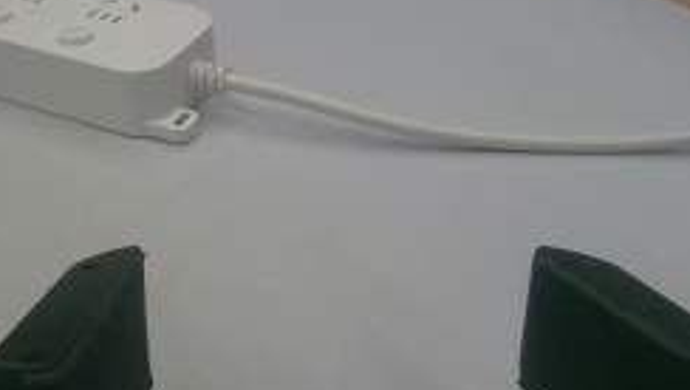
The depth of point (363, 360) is 18.5 centimetres.
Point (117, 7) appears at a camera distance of 27.7 centimetres.
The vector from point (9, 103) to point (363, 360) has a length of 19.6 centimetres.
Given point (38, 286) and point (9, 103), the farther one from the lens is point (9, 103).
